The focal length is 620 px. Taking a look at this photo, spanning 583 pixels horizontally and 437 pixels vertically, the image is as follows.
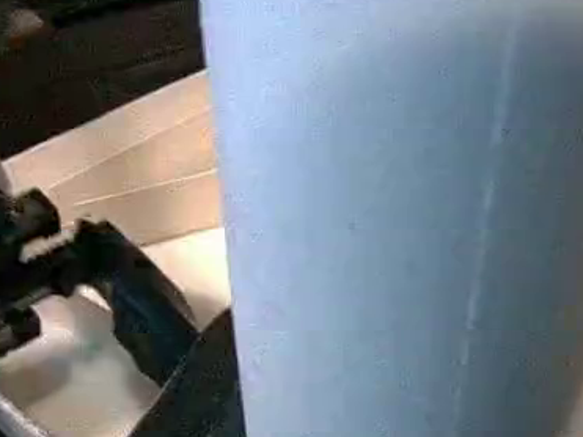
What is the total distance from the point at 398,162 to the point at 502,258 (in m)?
0.011

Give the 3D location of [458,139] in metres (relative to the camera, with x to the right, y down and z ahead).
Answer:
(0.012, -0.006, 0.045)

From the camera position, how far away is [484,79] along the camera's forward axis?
1.69 inches

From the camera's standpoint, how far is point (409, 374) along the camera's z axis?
0.172 ft

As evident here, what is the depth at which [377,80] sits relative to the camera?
0.045 meters

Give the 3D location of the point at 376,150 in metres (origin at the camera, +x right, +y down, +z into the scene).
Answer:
(0.006, -0.005, 0.047)

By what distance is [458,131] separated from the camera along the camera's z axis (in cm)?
4.5

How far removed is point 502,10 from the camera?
4.1 centimetres

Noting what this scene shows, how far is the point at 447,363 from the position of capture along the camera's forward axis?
0.051 meters

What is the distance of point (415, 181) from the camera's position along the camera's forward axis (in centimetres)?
4.7

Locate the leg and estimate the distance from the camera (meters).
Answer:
(478, 217), 0.047 meters

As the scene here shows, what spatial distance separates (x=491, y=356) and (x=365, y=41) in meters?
0.027

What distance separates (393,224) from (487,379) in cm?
1.6

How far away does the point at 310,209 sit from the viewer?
5.1 centimetres
